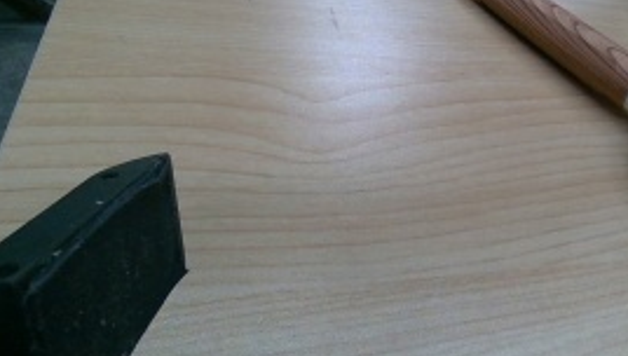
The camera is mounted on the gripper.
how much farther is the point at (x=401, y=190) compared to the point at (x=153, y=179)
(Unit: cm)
It's 7.5 cm farther away.
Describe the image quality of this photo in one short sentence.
The photo is slightly soft and grainy, with a pale glare near the top.
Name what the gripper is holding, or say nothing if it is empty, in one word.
Nothing
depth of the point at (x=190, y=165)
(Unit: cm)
Maybe 15.5 cm.
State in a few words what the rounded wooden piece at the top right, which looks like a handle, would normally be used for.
Gripping a tool or utensil
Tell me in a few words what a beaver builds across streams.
A dam
